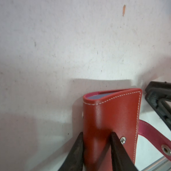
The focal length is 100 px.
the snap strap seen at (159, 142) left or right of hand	Right
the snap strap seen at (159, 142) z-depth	11 centimeters
